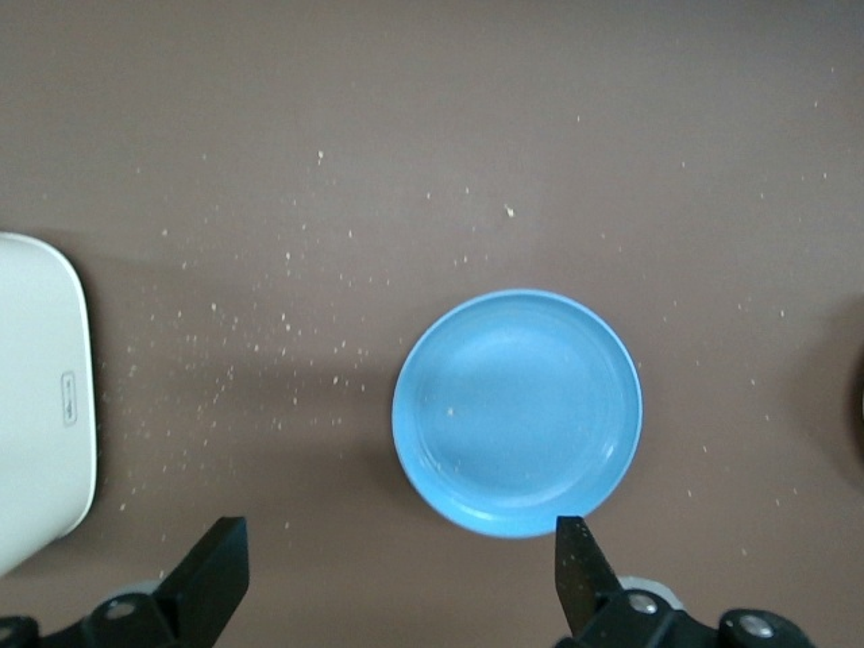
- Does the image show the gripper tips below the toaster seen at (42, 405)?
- yes
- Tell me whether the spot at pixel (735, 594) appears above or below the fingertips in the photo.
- below
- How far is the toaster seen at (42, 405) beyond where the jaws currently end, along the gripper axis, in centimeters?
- about 17.3cm
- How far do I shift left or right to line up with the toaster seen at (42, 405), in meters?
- left: 0.247m
